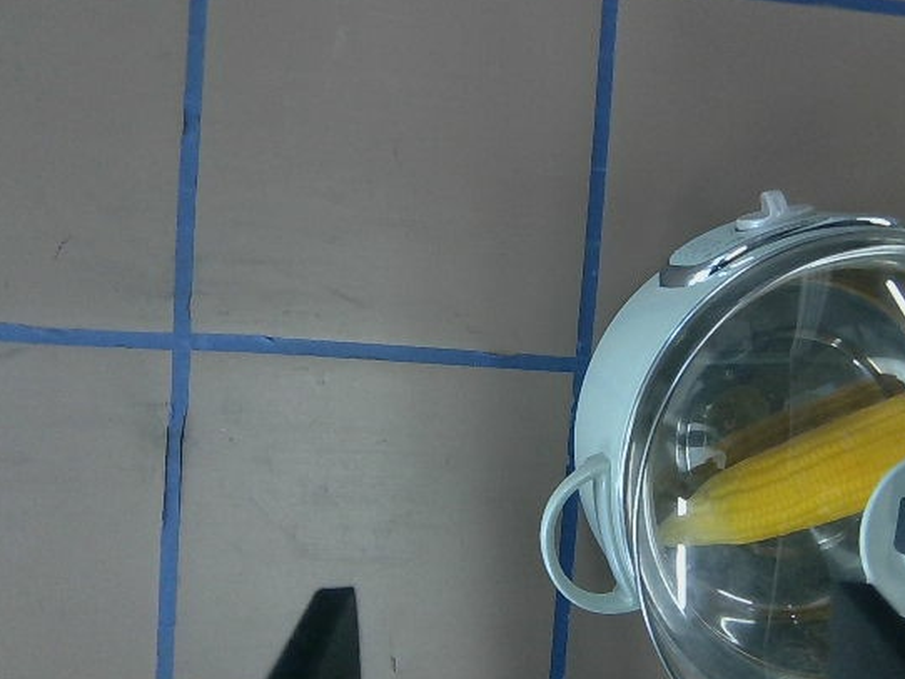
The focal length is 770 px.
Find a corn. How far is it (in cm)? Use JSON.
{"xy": [817, 479], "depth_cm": 39.8}
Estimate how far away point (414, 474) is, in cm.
47.1
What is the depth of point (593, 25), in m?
0.47
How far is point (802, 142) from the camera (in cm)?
48.2
